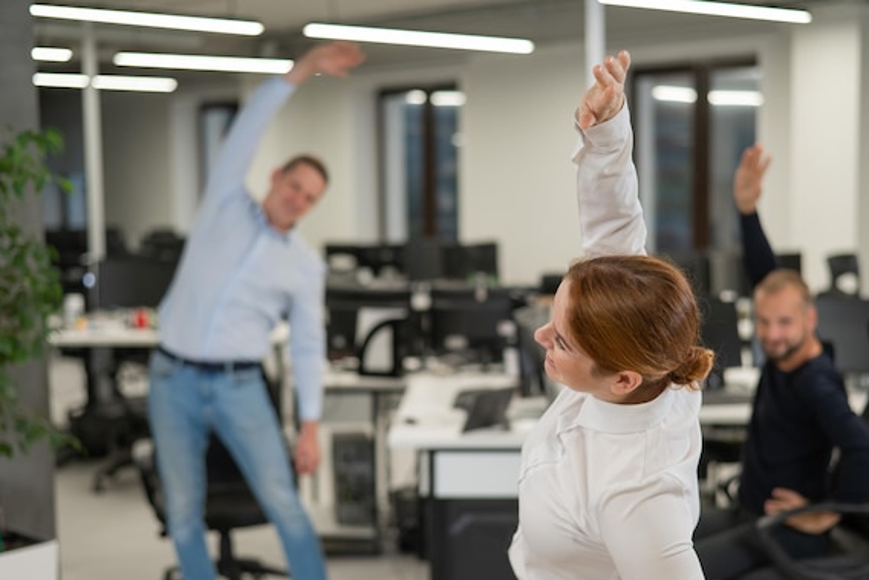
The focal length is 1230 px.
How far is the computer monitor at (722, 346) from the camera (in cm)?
487.9
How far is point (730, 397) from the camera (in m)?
4.613
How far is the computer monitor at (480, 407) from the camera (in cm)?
409.4
